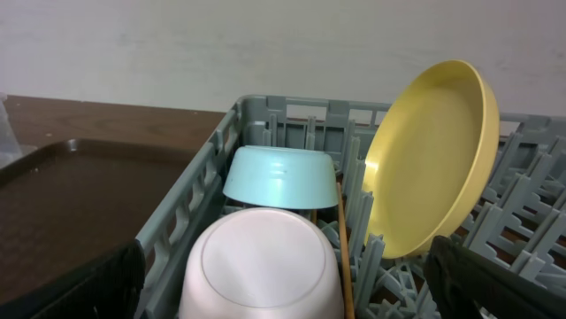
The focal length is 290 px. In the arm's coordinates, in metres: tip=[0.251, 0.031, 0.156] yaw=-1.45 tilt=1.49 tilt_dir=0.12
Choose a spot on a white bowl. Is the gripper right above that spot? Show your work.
White bowl: at (262, 273)
Spot straight below the gripper: below the image
Offset right in the image ~ -0.011 m
Offset up in the image ~ 0.053 m
Image right, in the arm's axes = (cos(yaw), sin(yaw)) = (cos(-1.45), sin(-1.45)) = (0.121, -0.993)
Image up, in the arm's axes = (-sin(yaw), cos(yaw)) = (0.993, 0.121)
Move = offset right * image right + offset up * image up = -0.011 * (0.121, -0.993) + 0.053 * (0.993, 0.121) = (0.051, 0.017) m
Target = tip + move = (0.251, 0.031) + (0.051, 0.017) = (0.302, 0.048) m
Length of the move = sqrt(0.051**2 + 0.017**2) = 0.054 m
Lined up (within 0.02 m)? 0.054 >= 0.02, so no
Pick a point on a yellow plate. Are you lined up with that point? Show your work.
Yellow plate: at (433, 149)
Spot straight below the gripper: below the image
Offset right in the image ~ 0.141 m
Offset up in the image ~ 0.171 m
Image right, in the arm's axes = (cos(yaw), sin(yaw)) = (cos(-1.45), sin(-1.45)) = (0.121, -0.993)
Image up, in the arm's axes = (-sin(yaw), cos(yaw)) = (0.993, 0.121)
Move = offset right * image right + offset up * image up = 0.141 * (0.121, -0.993) + 0.171 * (0.993, 0.121) = (0.187, -0.119) m
Target = tip + move = (0.251, 0.031) + (0.187, -0.119) = (0.438, -0.088) m
Length of the move = sqrt(0.187**2 + (-0.119)**2) = 0.222 m
Lined up (within 0.02 m)? 0.222 >= 0.02, so no
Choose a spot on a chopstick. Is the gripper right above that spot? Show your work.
Chopstick: at (347, 275)
Spot straight below the gripper: below the image
Offset right in the image ~ 0.061 m
Offset up in the image ~ 0.111 m
Image right, in the arm's axes = (cos(yaw), sin(yaw)) = (cos(-1.45), sin(-1.45)) = (0.121, -0.993)
Image up, in the arm's axes = (-sin(yaw), cos(yaw)) = (0.993, 0.121)
Move = offset right * image right + offset up * image up = 0.061 * (0.121, -0.993) + 0.111 * (0.993, 0.121) = (0.118, -0.047) m
Target = tip + move = (0.251, 0.031) + (0.118, -0.047) = (0.369, -0.016) m
Length of the move = sqrt(0.118**2 + (-0.047)**2) = 0.127 m
Lined up (within 0.02 m)? 0.127 >= 0.02, so no
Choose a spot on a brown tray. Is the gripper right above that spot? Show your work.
Brown tray: at (83, 190)
Spot straight below the gripper: below the image
Offset right in the image ~ -0.266 m
Offset up in the image ~ 0.246 m
Image right, in the arm's axes = (cos(yaw), sin(yaw)) = (cos(-1.45), sin(-1.45)) = (0.121, -0.993)
Image up, in the arm's axes = (-sin(yaw), cos(yaw)) = (0.993, 0.121)
Move = offset right * image right + offset up * image up = -0.266 * (0.121, -0.993) + 0.246 * (0.993, 0.121) = (0.212, 0.294) m
Target = tip + move = (0.251, 0.031) + (0.212, 0.294) = (0.463, 0.325) m
Length of the move = sqrt(0.212**2 + 0.294**2) = 0.362 m
Lined up (within 0.02 m)? 0.362 >= 0.02, so no
